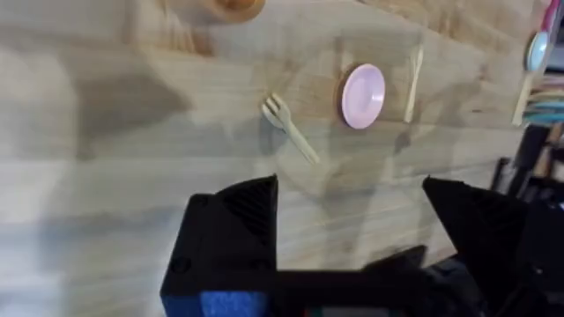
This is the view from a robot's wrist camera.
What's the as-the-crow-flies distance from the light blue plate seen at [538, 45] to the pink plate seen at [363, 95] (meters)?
Between the light blue plate seen at [538, 45] and the pink plate seen at [363, 95], the distance is 0.591 metres.
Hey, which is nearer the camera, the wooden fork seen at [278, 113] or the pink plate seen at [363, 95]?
Looking at the wooden fork seen at [278, 113] and the pink plate seen at [363, 95], what sits nearer the lens is the wooden fork.
